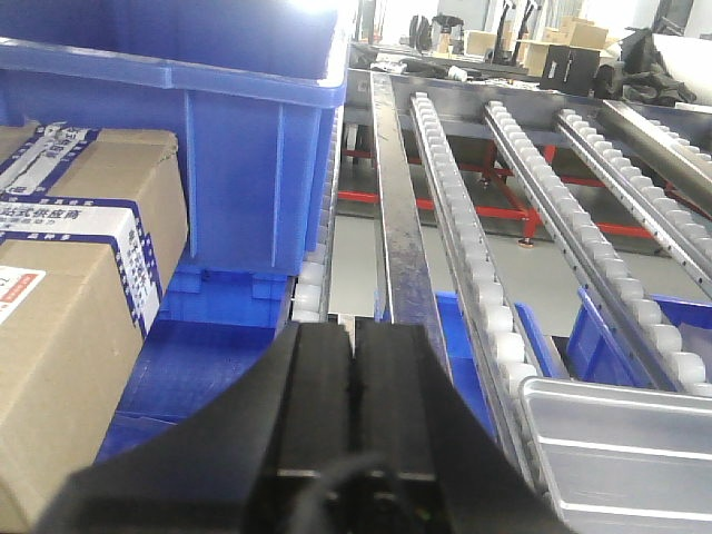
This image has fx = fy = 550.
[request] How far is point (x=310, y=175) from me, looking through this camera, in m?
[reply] 0.423 m
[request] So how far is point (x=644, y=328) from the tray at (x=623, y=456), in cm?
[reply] 18.8 cm
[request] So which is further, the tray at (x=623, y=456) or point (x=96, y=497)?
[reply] the tray at (x=623, y=456)
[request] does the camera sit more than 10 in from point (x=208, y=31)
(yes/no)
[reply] yes
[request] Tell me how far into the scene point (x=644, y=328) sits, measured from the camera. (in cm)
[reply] 49.5 cm
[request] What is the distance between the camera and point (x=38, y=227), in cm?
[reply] 30.3 cm
